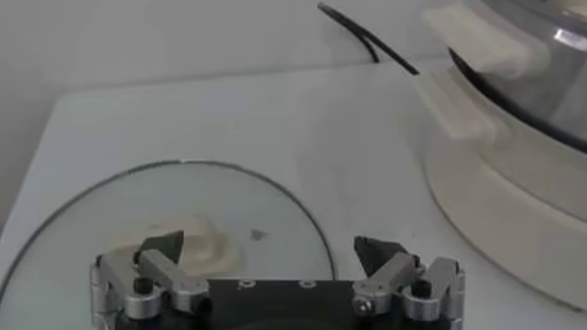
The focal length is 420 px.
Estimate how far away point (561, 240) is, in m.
0.302
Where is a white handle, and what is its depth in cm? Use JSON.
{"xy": [495, 48], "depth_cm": 26.2}
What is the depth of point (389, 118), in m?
0.518
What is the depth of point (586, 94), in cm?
24.8
